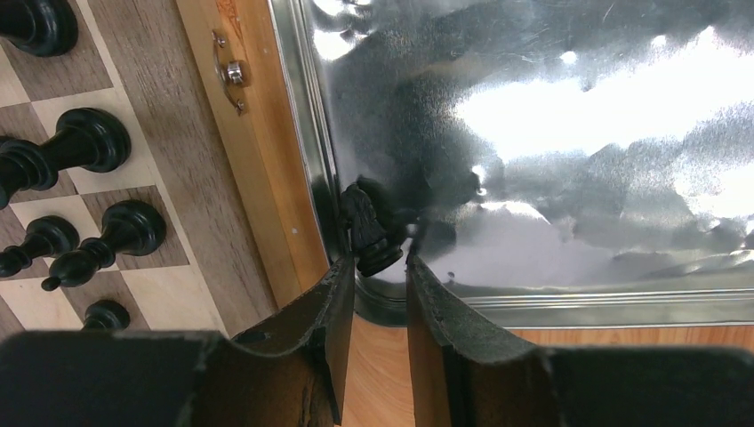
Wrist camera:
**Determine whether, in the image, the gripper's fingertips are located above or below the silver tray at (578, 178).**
below

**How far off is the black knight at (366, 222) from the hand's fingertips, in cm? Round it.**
2

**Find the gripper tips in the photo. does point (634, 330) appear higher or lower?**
lower

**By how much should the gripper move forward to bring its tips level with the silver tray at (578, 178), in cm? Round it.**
1

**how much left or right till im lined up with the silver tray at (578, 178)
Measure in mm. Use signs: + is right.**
+65

